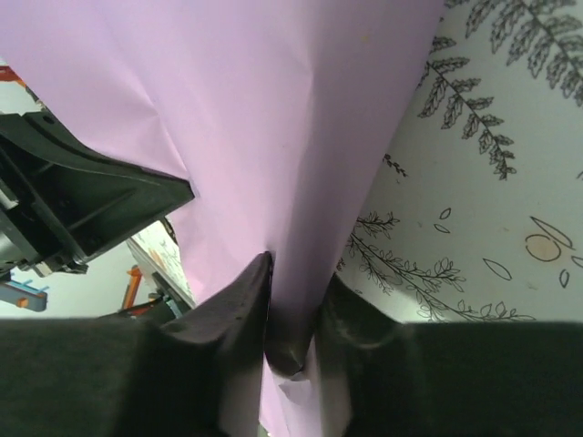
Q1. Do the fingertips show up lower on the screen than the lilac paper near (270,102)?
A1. Yes.

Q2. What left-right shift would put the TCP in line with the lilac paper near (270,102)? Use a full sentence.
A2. The side-to-side move that centers the gripper on the lilac paper is 0.6 centimetres left.

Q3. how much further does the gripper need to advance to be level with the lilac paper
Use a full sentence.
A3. The along-axis distance from the fingertips to the lilac paper works out to 2.4 centimetres.

